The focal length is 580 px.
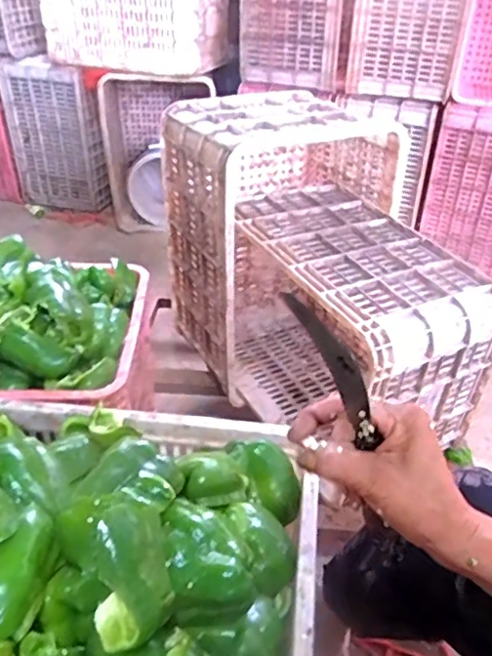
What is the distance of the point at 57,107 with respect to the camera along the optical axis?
182.8 centimetres

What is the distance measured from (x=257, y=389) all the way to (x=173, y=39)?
1.005m

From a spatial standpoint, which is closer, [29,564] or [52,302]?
[29,564]

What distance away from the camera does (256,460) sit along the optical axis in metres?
0.650

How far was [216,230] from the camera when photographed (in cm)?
98.1

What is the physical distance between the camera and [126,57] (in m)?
1.636

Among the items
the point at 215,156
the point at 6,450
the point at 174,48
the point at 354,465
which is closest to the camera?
the point at 354,465

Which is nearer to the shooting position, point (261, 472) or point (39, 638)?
point (39, 638)

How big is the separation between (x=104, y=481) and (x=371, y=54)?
1.281m

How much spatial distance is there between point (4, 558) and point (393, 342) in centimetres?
52.9

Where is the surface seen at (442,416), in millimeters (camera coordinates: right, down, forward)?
(328, 147, 953)

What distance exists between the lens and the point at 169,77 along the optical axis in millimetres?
1632

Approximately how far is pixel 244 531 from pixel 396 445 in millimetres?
227

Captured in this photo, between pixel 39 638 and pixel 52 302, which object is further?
pixel 52 302

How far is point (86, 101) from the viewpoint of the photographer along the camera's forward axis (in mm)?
1785

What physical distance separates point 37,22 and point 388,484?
1813mm

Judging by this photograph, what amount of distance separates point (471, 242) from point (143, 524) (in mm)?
1302

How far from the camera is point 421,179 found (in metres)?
1.498

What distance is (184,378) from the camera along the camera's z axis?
1183mm

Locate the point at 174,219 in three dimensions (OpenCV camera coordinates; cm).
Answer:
(-13.8, -21.1, 114.3)

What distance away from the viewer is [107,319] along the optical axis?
2.805ft

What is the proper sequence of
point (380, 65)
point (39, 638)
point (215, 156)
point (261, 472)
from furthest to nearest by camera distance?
point (380, 65) > point (215, 156) > point (261, 472) > point (39, 638)

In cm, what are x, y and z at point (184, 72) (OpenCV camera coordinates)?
(-16.8, -69.5, 162.0)
